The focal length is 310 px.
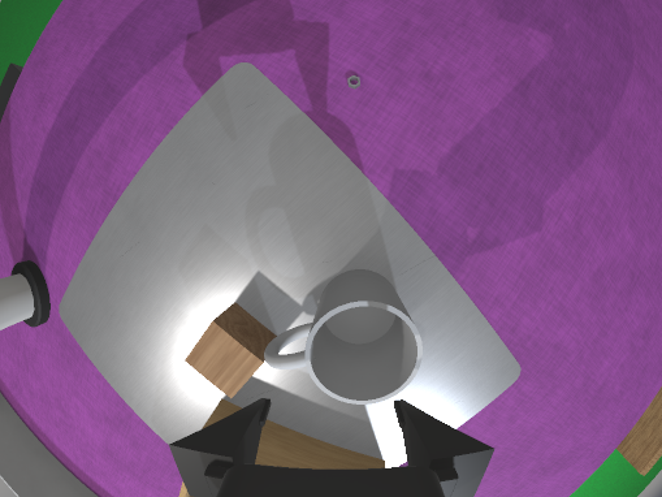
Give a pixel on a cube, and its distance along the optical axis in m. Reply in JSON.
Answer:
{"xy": [230, 349], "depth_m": 0.210}

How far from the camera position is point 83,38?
22.9 cm

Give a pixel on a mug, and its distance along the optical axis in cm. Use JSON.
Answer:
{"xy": [355, 341], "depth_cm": 25.0}

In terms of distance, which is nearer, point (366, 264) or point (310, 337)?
point (310, 337)

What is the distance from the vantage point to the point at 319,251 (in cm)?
24.6

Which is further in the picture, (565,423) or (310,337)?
(565,423)

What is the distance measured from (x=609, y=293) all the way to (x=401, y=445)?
0.281 meters

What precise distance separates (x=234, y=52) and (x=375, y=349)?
284 mm

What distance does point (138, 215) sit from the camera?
251 millimetres

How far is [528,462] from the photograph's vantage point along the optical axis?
0.871 feet

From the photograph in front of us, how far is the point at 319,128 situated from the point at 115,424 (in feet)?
1.452

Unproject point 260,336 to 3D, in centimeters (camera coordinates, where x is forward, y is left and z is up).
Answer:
(23.8, 5.7, -7.2)

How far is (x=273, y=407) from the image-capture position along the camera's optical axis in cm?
26.8

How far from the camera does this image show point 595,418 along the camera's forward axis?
0.254 meters

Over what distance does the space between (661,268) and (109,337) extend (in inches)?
26.61

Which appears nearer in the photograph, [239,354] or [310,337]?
[310,337]

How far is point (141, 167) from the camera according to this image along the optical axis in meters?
0.246

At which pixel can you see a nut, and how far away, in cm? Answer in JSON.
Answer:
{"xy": [355, 78], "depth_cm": 22.3}

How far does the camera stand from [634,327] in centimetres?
23.6

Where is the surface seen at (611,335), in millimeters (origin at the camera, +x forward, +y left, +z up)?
(239, -327, -101)
